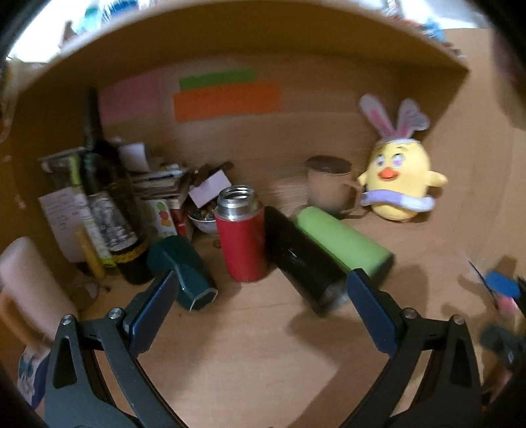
the red cup @ <242, 234> - width	5.8 centimetres
point-to-point distance the red cup @ <242, 234>–the black flask @ <302, 260>	7.8 centimetres
the red cup @ <242, 234> depth from viewpoint	23.5 centimetres
